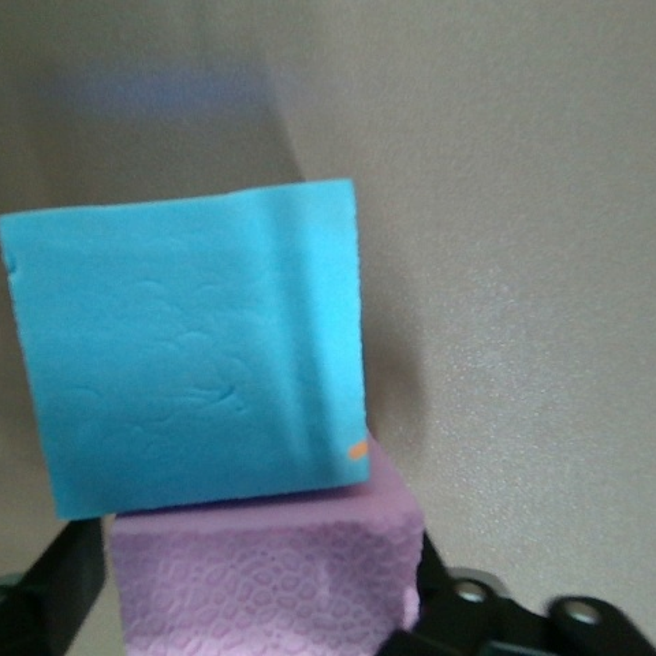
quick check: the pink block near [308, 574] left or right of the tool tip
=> Right
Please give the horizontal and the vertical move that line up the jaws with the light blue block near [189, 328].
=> Left: 0.6 cm, then up: 6.7 cm
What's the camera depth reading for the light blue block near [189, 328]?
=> 9.5 cm
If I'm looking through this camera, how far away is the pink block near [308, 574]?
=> 10.3 cm
